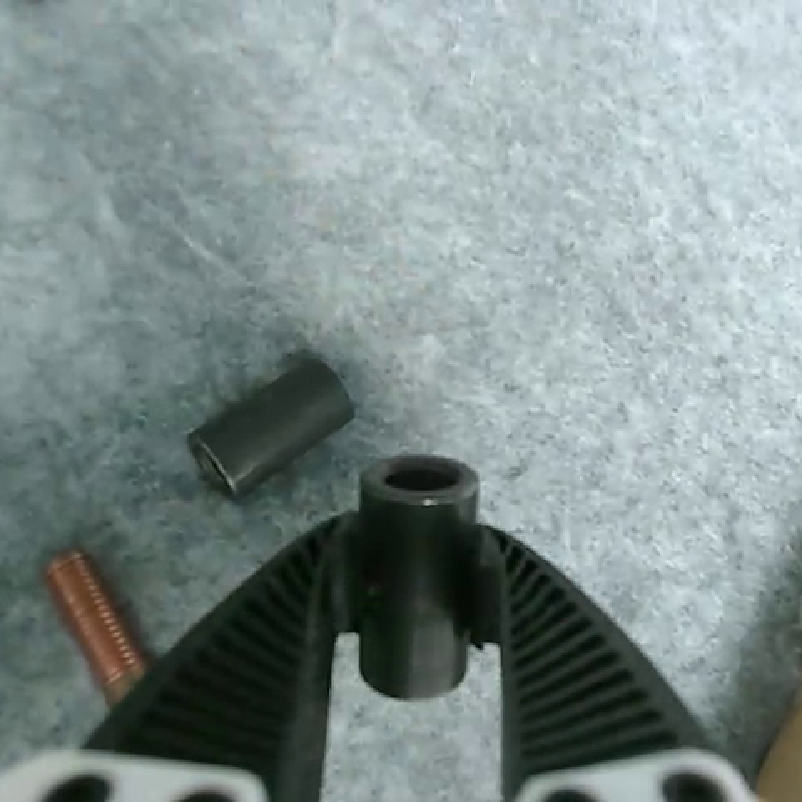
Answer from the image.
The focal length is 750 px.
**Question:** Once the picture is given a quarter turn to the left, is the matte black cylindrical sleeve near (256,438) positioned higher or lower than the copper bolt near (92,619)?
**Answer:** Higher.

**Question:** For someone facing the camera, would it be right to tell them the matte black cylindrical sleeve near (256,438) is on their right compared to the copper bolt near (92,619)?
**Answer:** No.

